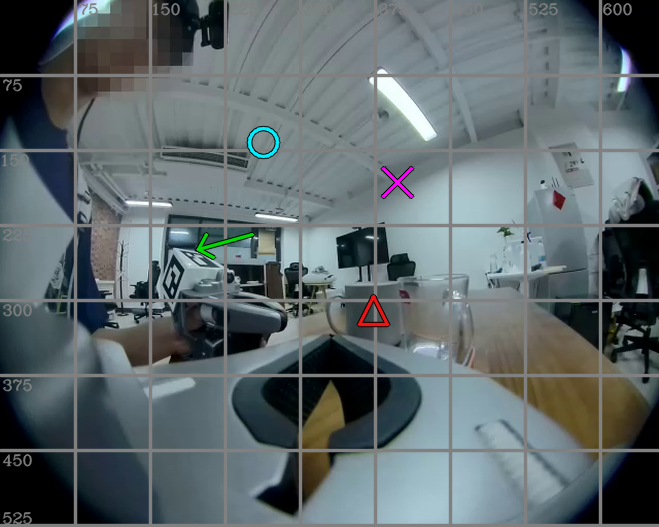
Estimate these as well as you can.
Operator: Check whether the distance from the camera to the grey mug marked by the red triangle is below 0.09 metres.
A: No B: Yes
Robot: A
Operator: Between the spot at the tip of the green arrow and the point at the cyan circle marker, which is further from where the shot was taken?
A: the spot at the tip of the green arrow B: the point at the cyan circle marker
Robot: A
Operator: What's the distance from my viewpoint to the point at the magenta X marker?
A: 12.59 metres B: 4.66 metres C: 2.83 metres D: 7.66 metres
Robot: C
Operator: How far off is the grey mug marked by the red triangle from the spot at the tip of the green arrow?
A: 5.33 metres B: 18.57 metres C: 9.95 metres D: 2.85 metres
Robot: A
